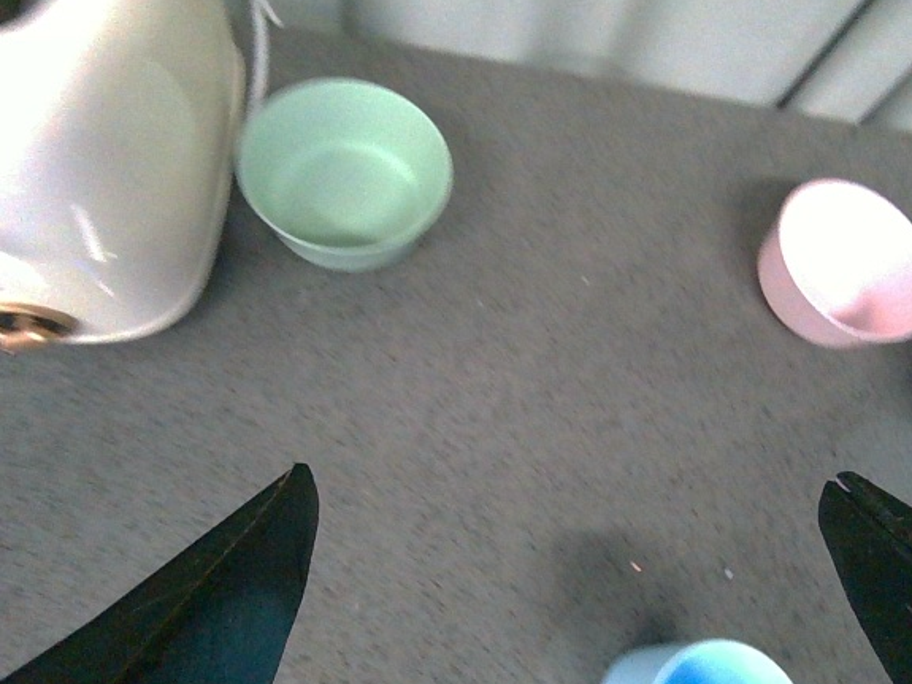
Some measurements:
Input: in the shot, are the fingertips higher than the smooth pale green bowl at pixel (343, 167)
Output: no
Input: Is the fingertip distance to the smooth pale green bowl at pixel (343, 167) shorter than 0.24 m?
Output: no
